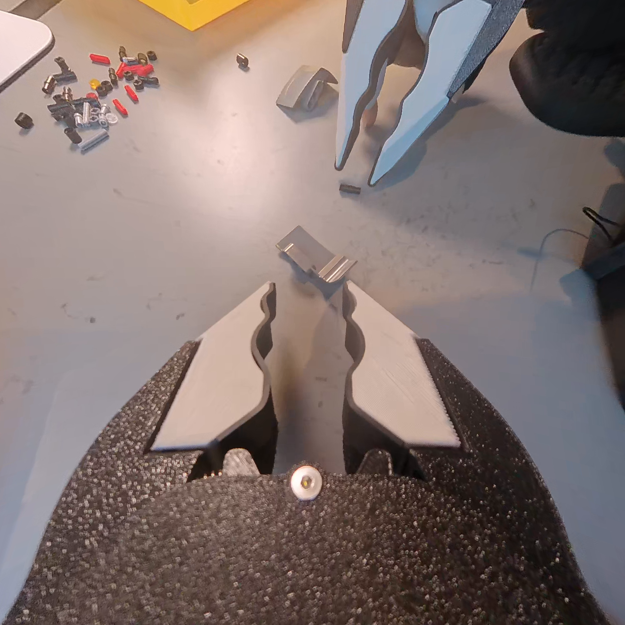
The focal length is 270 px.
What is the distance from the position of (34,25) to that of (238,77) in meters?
0.194

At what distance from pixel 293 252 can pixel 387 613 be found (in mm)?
163

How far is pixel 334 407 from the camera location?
15.3 cm

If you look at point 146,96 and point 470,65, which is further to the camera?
point 146,96

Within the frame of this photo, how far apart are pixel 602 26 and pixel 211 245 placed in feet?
1.223

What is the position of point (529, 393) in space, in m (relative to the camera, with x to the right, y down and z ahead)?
(0.131, 0.048, 0.160)

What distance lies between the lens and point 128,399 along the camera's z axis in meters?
0.149

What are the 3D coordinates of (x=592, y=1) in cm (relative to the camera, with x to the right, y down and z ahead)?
(22.4, -24.9, 21.3)

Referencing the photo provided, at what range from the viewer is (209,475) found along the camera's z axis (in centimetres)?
6.2

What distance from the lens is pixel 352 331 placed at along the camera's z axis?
4.16 inches

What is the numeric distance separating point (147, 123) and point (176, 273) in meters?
0.144

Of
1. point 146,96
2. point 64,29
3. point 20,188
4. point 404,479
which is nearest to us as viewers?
point 404,479

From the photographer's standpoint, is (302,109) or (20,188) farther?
(302,109)

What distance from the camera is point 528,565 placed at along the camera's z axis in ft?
0.138

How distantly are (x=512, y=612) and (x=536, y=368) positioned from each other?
17.0 centimetres

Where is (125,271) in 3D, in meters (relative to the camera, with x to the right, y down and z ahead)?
(-0.121, -0.027, 0.175)

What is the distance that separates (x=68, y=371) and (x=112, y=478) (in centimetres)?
13.5

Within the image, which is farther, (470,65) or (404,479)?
(470,65)

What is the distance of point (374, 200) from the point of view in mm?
206

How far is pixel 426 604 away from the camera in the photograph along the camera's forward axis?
0.126 feet

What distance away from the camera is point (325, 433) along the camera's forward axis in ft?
0.485

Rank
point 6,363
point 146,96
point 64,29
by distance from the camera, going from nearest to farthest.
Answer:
1. point 6,363
2. point 146,96
3. point 64,29

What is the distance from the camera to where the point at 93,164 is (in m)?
0.203
